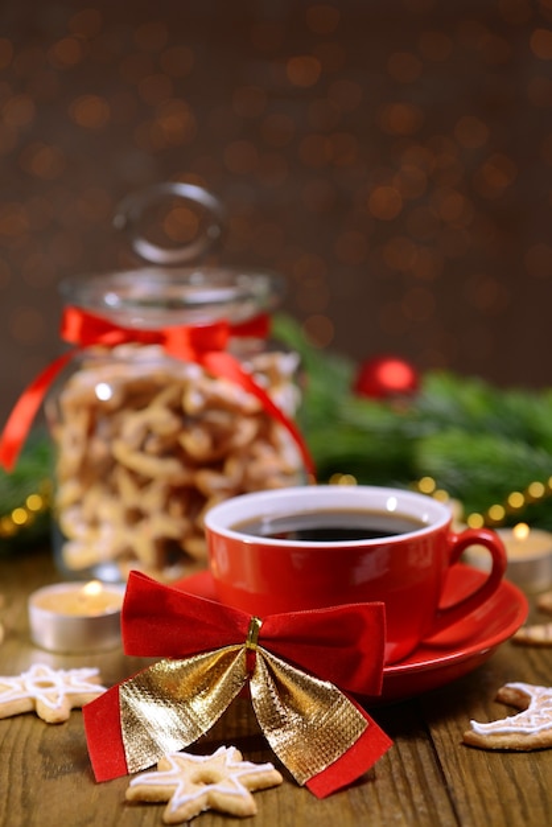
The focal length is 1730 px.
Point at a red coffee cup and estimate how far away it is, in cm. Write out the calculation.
Location: (345, 556)
Endpoints: (207, 538), (501, 575)
Size in pixels = sqrt((501 - 207)**2 + (575 - 538)**2) = 296 px
True size ~ 11.6 cm
Depth = focal length * true size / size in pixels = 1730 * 11.6 / 296 = 67.8 cm
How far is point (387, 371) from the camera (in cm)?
110.0
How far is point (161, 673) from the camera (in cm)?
66.7
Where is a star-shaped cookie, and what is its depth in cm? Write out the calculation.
Location: (204, 784)
Endpoints: (127, 790), (281, 777)
Size in pixels = sqrt((281 - 127)**2 + (790 - 777)**2) = 155 px
True size ~ 5.5 cm
Depth = focal length * true size / size in pixels = 1730 * 5.5 / 155 = 61.4 cm
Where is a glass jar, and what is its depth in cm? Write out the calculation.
Location: (167, 415)
Endpoints: (108, 579), (217, 270)
Size in pixels = sqrt((217 - 108)**2 + (579 - 270)**2) = 328 px
True size ~ 16.1 cm
Depth = focal length * true size / size in pixels = 1730 * 16.1 / 328 = 84.9 cm
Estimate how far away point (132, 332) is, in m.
0.850
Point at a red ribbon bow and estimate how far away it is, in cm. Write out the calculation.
Location: (218, 633)
Endpoints: (83, 710), (382, 667)
Size in pixels = sqrt((382 - 83)**2 + (710 - 667)**2) = 302 px
True size ~ 11.4 cm
Depth = focal length * true size / size in pixels = 1730 * 11.4 / 302 = 65.3 cm
